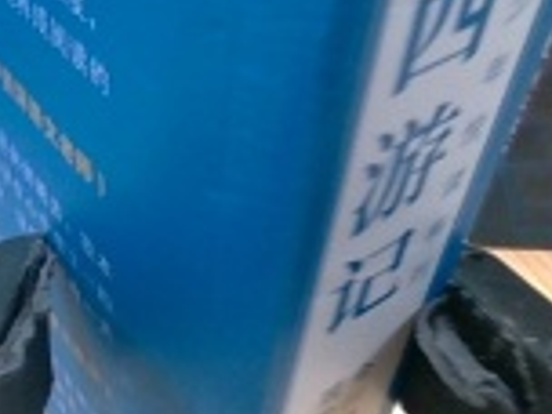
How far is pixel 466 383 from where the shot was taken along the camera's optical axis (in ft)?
0.266

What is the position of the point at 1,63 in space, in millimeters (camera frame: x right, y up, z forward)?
(-36, 19, 101)

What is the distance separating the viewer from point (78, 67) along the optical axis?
8.2 centimetres

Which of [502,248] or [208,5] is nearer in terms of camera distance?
[208,5]

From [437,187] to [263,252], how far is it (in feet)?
0.056

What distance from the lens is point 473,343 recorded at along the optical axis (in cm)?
8.5

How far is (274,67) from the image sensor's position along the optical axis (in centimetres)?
6.7

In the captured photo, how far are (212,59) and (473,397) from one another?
42 mm

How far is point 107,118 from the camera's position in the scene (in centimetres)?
8.0

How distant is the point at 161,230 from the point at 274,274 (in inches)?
0.64

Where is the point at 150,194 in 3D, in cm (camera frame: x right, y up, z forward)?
(-1.3, 0.1, 7.8)

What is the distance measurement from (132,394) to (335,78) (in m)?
0.055

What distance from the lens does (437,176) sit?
0.071 metres

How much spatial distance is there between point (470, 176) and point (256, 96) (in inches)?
0.89

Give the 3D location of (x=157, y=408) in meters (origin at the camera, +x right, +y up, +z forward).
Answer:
(-0.014, -0.024, 0.091)

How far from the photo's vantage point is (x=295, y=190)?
0.210ft

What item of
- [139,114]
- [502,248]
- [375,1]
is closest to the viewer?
[375,1]

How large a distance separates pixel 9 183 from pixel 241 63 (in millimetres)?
72

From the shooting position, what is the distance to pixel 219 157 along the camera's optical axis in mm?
67

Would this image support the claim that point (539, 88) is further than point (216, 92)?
Yes

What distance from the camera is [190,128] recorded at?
0.227 feet

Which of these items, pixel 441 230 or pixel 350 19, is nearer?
pixel 350 19

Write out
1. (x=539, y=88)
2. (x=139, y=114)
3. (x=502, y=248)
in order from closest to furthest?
(x=139, y=114) < (x=539, y=88) < (x=502, y=248)
